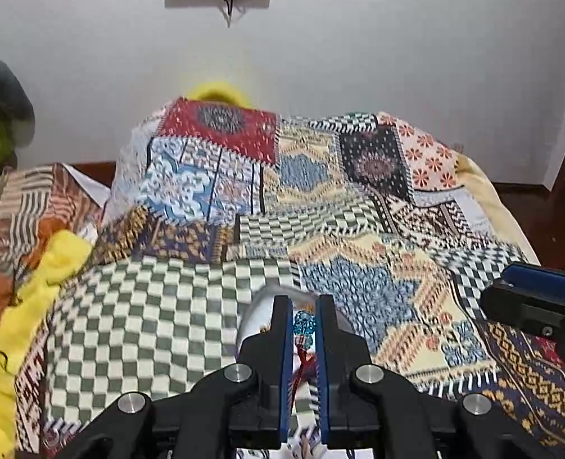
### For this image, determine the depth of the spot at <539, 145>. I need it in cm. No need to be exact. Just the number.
165

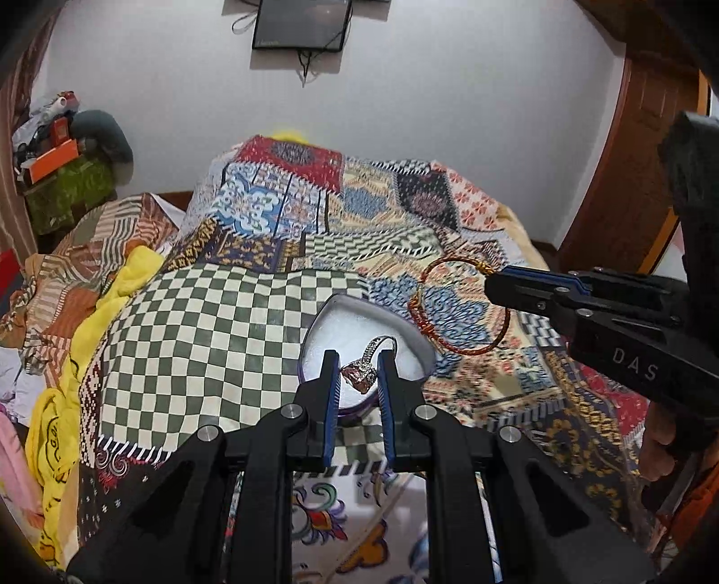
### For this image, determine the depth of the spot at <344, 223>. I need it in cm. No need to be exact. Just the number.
50

